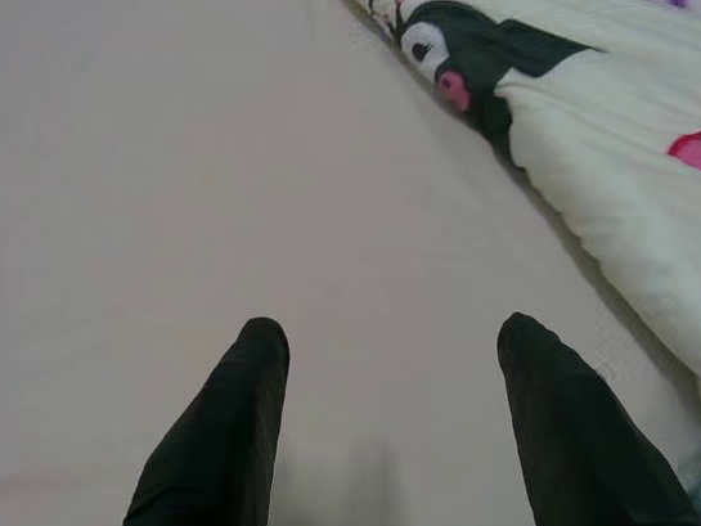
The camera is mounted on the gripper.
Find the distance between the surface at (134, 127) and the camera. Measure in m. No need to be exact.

0.48 metres

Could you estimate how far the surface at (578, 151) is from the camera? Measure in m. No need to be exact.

0.38 metres

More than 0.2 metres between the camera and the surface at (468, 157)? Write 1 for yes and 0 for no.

1

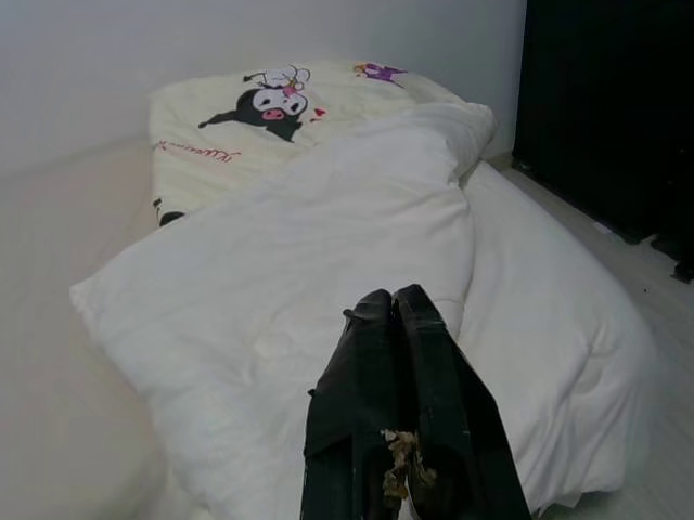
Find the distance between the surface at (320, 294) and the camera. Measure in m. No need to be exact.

0.49 metres

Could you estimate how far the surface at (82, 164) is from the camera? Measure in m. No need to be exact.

0.92 metres

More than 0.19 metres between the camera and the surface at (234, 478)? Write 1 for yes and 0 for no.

1

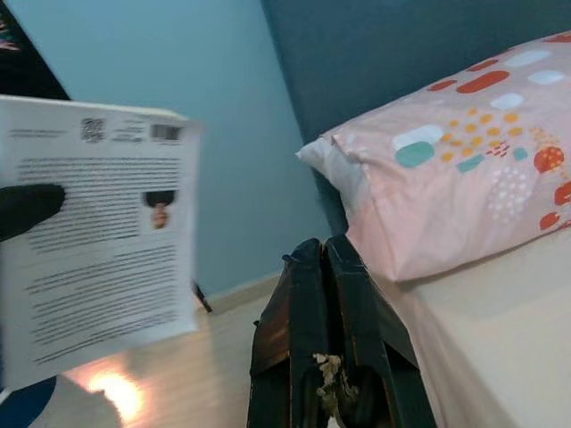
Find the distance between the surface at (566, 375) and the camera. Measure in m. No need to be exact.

0.37 metres

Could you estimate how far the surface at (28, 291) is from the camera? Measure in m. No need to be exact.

0.21 metres

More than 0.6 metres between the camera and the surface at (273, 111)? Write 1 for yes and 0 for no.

1

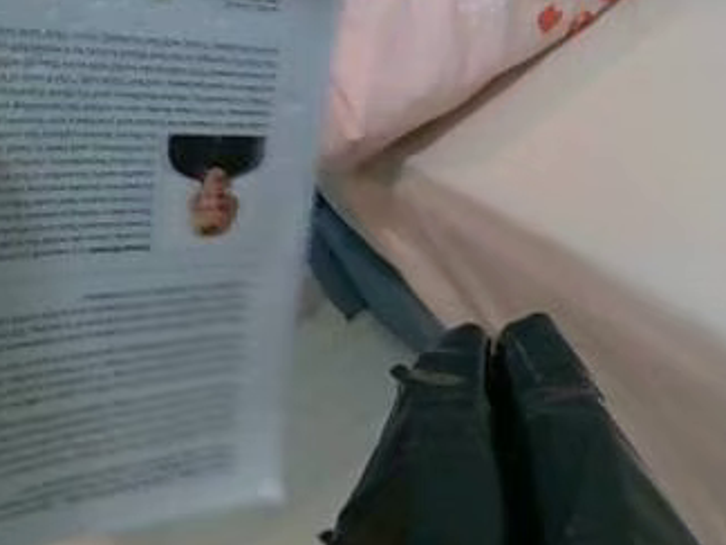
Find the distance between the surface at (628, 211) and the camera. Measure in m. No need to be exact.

0.63 metres

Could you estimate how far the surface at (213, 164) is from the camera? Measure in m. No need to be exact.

0.27 metres

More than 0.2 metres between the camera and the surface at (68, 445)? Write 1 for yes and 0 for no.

1

